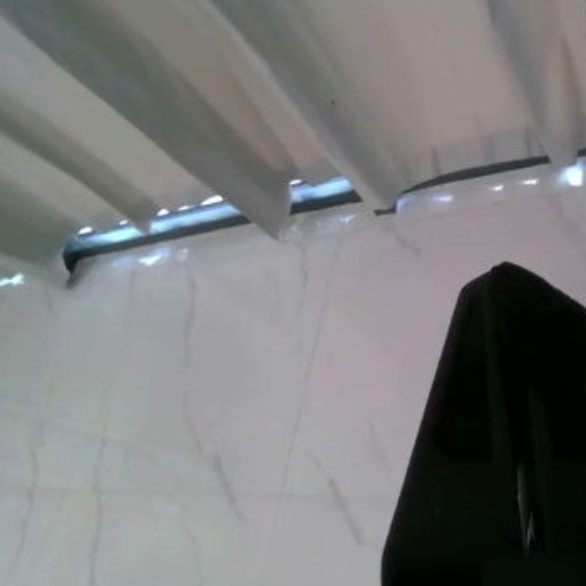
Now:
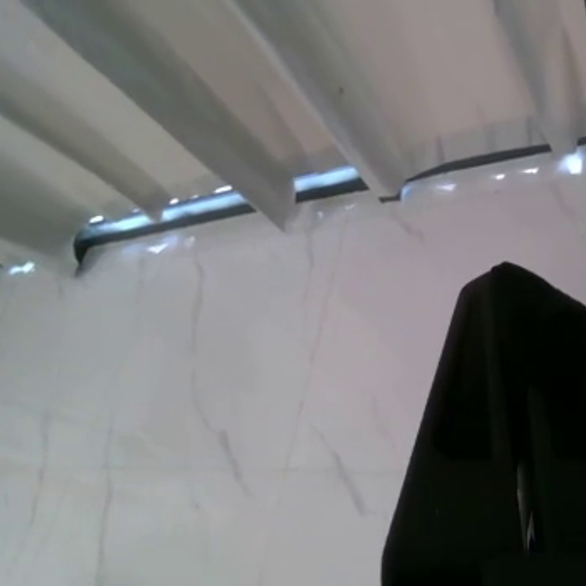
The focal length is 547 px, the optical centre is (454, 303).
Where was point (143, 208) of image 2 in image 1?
[131, 219]
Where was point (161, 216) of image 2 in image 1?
[150, 228]
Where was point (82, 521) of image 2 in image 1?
[73, 546]
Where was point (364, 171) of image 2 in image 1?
[357, 184]
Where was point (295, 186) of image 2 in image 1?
[290, 196]
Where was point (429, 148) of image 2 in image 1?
[424, 159]
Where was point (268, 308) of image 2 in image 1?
[262, 325]
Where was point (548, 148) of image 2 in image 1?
[547, 159]
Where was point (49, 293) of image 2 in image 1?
[39, 306]
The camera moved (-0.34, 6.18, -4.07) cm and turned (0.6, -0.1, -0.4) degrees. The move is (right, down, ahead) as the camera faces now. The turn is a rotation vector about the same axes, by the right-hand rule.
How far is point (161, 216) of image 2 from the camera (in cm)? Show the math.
Match in image 1: (150, 228)
Lens distortion: small
With the camera's turn undone = (150, 228) rotated by (-0.6, 0.1, 0.4) degrees = (152, 232)
Shift in y = 232 - 216 = 16 px
Pixels from centre = 232 - 303 = -71 px
Depth = (focal length * move down - pixels from centre * move ahead) / shift = (547 * 6.18 - (-71) * (-4.07)) / 16 = (3380.46 - 288.97) / 16 = 3091.49 / 16 = 193.2 cm
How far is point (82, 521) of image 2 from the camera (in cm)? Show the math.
Match in image 1: (73, 546)
Lens distortion: too large to triangulate
Depth: about 148.2 cm
